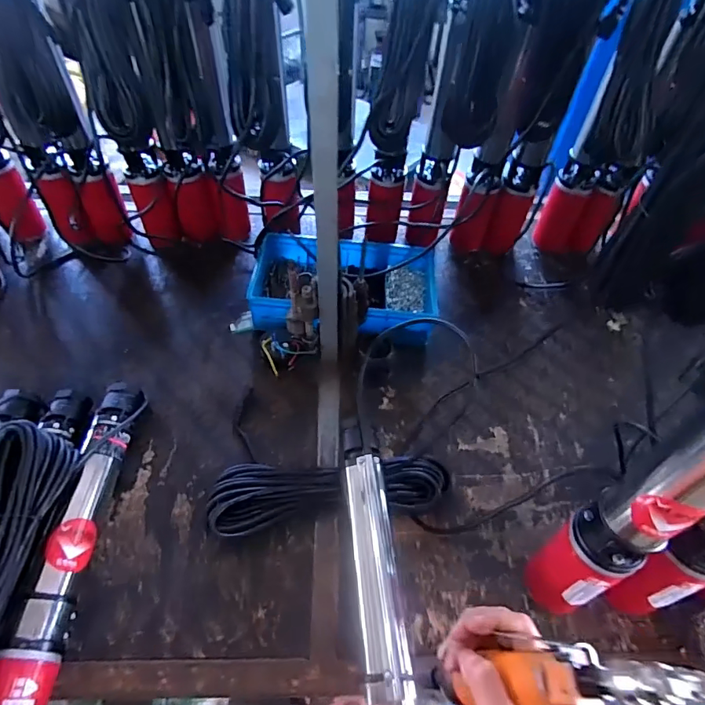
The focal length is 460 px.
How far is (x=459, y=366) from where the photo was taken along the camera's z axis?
2.858ft

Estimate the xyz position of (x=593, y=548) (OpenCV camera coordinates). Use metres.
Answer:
(0.251, 0.205, 0.483)

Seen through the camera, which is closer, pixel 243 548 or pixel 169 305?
pixel 243 548

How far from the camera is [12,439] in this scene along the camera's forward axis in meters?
0.598

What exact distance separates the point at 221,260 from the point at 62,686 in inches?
30.65

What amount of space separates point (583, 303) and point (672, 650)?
0.648 m

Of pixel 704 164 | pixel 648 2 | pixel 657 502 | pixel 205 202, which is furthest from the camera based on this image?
pixel 205 202

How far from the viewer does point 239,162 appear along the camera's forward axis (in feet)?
3.203

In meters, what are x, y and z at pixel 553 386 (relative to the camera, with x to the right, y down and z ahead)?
(0.375, 0.064, 0.862)

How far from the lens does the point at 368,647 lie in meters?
0.518

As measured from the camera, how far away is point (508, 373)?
0.869 m

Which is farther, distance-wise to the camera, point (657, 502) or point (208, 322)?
point (208, 322)

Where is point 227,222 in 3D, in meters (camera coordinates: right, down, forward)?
(-0.284, -0.295, 1.049)

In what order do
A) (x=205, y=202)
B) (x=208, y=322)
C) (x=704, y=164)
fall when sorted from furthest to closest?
(x=205, y=202) → (x=208, y=322) → (x=704, y=164)

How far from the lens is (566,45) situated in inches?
23.65

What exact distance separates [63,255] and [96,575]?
77.9 cm

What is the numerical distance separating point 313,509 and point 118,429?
316 mm

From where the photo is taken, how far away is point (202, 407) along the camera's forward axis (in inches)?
31.04

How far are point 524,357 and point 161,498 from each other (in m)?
0.682

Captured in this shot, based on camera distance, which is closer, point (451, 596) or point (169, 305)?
point (451, 596)

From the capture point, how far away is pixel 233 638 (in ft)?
1.899

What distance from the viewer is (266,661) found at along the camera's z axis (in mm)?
566

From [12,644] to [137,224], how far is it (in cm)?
82.3
